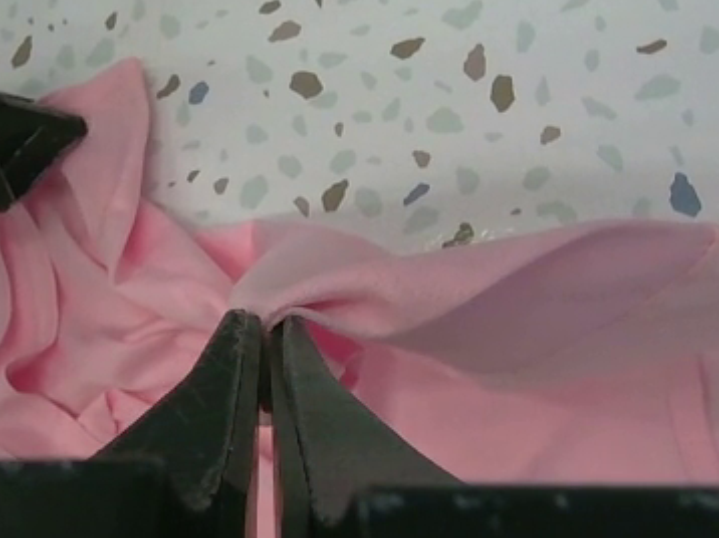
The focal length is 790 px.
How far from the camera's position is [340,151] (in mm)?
445

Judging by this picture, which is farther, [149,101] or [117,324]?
[149,101]

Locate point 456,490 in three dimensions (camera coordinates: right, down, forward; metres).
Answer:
(0.004, 0.009, 0.034)

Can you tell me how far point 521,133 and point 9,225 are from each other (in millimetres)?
317

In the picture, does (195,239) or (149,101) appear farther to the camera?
(149,101)

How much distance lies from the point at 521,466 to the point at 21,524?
382 mm

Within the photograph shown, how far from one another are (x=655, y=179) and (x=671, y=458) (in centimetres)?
13.1

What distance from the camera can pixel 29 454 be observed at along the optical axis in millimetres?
455

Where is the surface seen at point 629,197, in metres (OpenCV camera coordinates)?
(0.131, -0.035, 0.399)

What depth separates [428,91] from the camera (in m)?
0.436

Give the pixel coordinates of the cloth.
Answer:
(561, 360)

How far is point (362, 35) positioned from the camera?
1.481 ft

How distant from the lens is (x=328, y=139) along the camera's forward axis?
448mm

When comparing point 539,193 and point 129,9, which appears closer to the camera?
point 539,193

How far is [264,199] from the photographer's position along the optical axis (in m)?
0.454

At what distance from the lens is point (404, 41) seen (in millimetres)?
444

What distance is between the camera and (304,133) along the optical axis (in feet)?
1.488

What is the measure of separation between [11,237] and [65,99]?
98 millimetres
